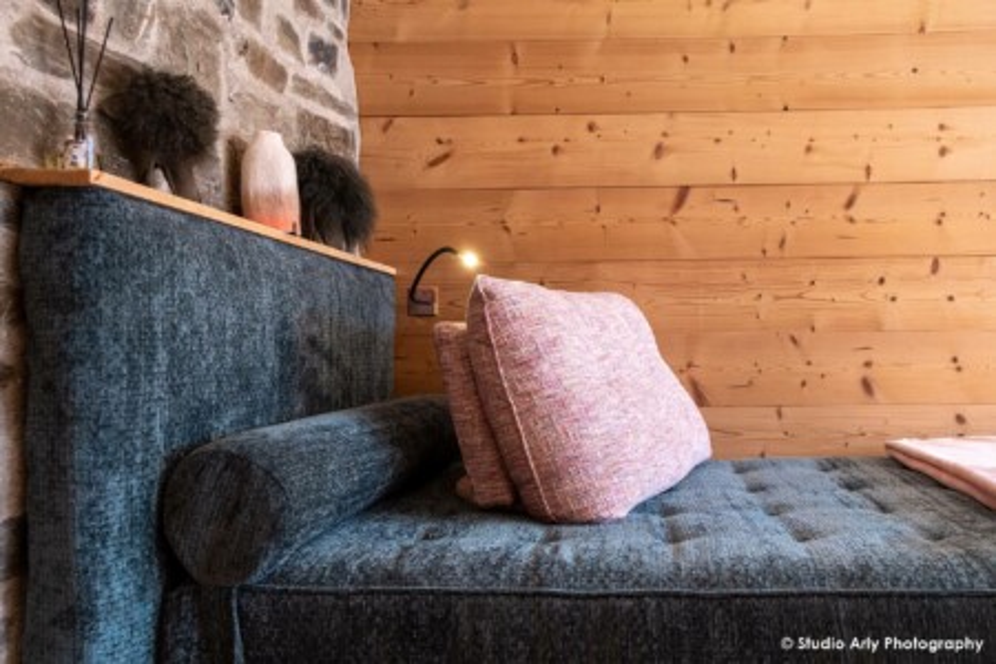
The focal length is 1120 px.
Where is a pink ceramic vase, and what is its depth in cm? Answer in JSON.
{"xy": [271, 184], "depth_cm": 224.0}
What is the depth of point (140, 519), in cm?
158.8
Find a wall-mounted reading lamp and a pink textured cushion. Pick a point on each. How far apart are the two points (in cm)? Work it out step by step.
Wall-mounted reading lamp: pixel (430, 293), depth ≈ 293.4 cm
Pink textured cushion: pixel (578, 399), depth ≈ 184.5 cm
Gap in the image plane ≈ 37.6 cm
Depth gap = 293.4 − 184.5 = 108.9 cm
Total distance = √(gap in the image plane² + depth gap²) = √(37.6² + 108.9²) = 115.2 cm
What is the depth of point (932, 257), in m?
2.823
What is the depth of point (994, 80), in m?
2.811
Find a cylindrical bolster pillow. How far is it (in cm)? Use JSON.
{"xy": [295, 483], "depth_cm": 164.2}
